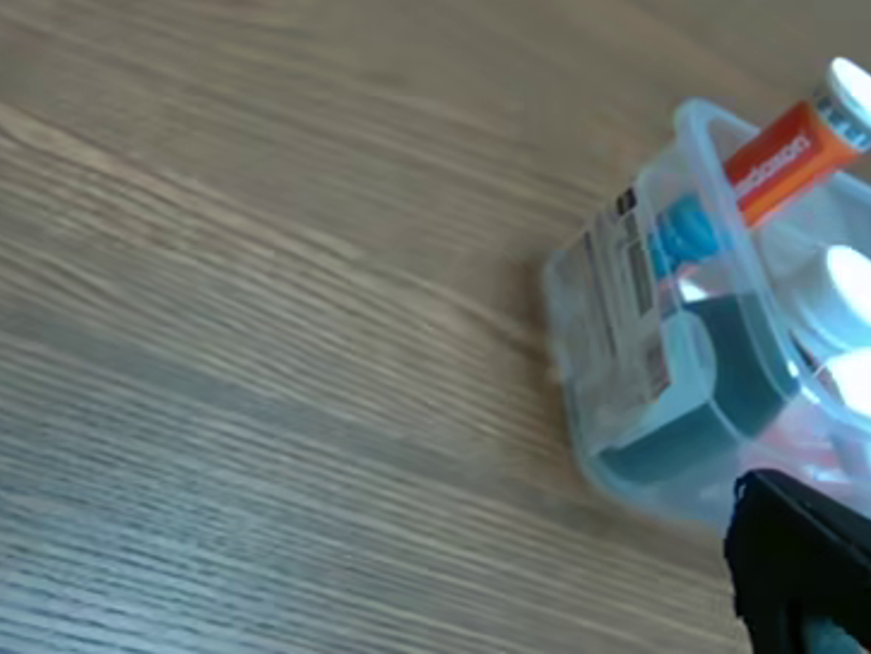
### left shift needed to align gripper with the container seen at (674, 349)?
no

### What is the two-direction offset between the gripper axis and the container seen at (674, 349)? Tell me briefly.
The gripper should go 10.5cm to the right and 7.6cm down.

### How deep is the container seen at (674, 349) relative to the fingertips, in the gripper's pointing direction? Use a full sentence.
Along the gripper's pointing direction, the container seen at (674, 349) lies ahead of the fingertips by 13.9cm.

